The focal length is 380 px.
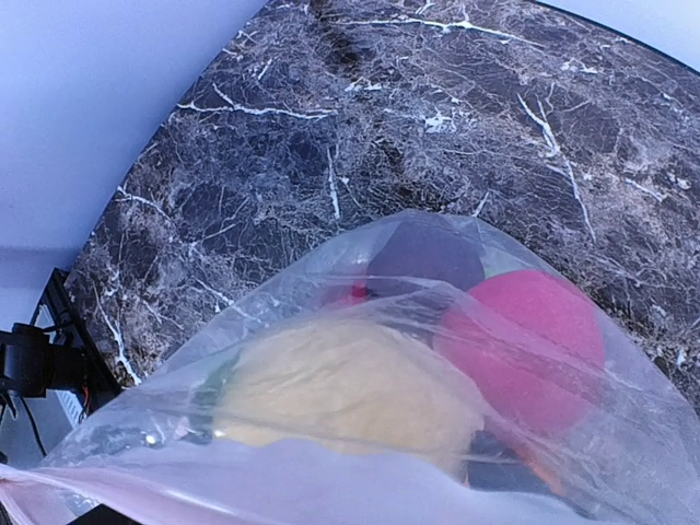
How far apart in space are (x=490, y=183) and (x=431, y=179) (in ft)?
0.183

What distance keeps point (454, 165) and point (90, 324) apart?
515 mm

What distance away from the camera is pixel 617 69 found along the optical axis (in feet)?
0.980

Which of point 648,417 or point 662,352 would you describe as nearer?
point 648,417

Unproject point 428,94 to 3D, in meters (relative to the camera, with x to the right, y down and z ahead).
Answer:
(0.095, -0.181, 0.367)

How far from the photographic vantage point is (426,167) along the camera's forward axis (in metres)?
0.345

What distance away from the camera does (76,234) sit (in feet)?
1.732

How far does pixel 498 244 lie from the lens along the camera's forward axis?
11.73 inches

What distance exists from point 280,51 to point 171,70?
0.627 feet

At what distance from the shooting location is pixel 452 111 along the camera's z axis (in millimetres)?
353

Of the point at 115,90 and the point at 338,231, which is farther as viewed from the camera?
the point at 115,90

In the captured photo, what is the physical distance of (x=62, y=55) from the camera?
1.202ft

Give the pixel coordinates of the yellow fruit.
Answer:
[351, 398]

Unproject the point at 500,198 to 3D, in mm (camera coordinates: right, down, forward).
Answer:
(144, -58, 312)

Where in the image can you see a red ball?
(531,343)

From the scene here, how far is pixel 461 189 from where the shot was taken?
1.073ft

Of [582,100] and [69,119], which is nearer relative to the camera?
[582,100]

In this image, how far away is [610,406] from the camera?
159mm

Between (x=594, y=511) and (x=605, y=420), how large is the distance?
5.2 cm
